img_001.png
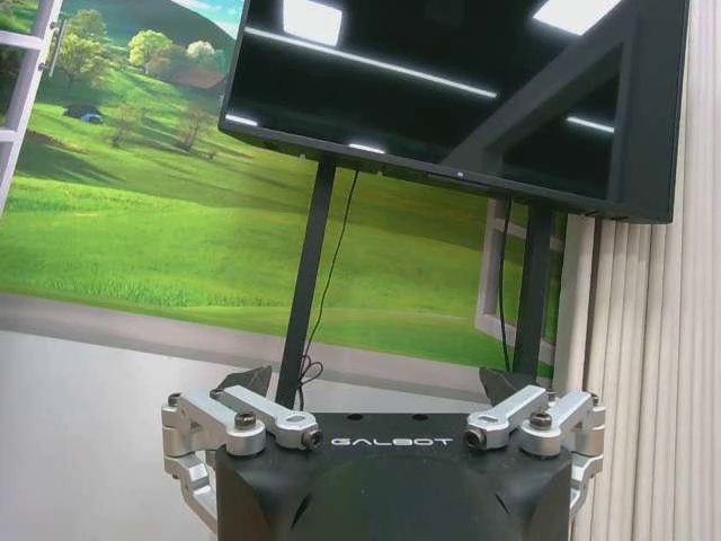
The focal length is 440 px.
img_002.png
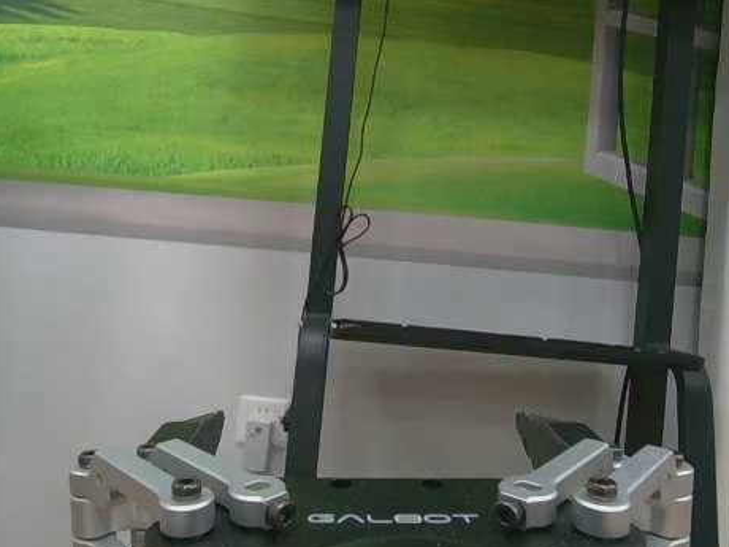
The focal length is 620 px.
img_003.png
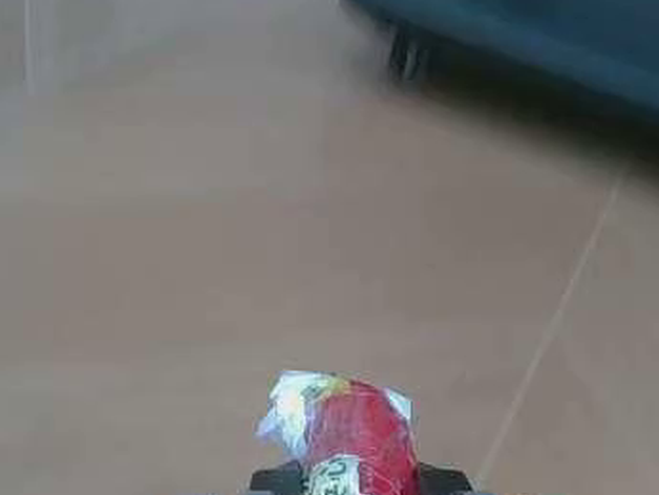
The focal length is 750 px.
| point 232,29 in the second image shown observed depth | 109.7 cm |
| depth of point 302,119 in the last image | 57.0 cm |
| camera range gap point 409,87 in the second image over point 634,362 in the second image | 29.1 cm |
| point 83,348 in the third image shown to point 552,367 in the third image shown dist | 25.2 cm |
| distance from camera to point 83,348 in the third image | 36.9 cm |
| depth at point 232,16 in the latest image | 68.8 cm |
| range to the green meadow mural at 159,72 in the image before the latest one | 109.4 cm |
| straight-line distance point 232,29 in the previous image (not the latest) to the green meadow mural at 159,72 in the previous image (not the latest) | 15.0 cm |
